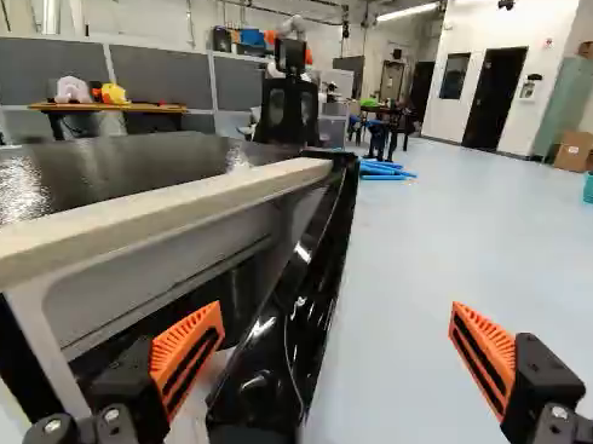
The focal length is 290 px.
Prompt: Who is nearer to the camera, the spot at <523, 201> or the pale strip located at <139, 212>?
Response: The pale strip located at <139, 212>, I think.

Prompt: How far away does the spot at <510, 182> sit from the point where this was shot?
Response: Maybe 388 cm.

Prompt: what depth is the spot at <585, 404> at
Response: Around 85 cm.

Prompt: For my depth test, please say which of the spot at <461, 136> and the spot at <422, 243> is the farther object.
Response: The farther one is the spot at <461, 136>.

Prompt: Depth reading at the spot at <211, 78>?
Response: 309 cm, roughly.

